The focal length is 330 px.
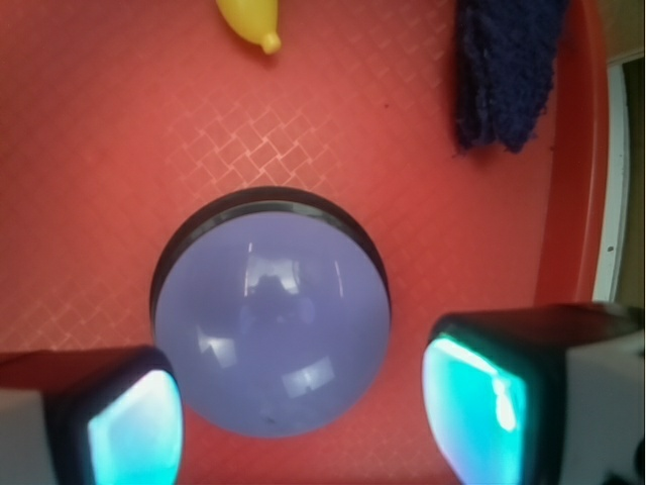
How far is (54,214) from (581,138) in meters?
0.212

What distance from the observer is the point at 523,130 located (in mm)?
115

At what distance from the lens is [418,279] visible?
138mm

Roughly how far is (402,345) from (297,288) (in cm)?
6.8

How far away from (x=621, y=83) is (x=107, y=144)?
0.243 m

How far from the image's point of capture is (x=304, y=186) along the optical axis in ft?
0.416

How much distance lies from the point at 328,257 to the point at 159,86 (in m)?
0.086

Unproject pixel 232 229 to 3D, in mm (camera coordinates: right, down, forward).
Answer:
(-21, -5, 95)

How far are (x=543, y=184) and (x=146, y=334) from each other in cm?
17.8

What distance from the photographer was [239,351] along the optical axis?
3.80 inches

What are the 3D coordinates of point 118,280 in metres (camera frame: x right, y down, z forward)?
(-0.070, 0.012, 0.122)

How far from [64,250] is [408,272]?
0.133m

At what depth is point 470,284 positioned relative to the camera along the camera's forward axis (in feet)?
0.465

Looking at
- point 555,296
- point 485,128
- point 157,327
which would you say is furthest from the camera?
point 555,296

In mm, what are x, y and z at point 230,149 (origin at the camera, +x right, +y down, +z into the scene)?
(-28, -36, 122)

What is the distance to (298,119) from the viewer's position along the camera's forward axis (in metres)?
0.124

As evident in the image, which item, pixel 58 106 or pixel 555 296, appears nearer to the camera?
pixel 58 106

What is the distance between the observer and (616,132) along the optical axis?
0.154 meters

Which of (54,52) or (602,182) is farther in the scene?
(602,182)

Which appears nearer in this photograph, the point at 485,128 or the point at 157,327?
the point at 157,327

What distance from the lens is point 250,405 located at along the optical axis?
9.9 cm

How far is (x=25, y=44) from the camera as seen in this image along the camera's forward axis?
0.107 metres

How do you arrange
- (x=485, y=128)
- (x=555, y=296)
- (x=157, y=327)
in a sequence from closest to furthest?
(x=157, y=327), (x=485, y=128), (x=555, y=296)
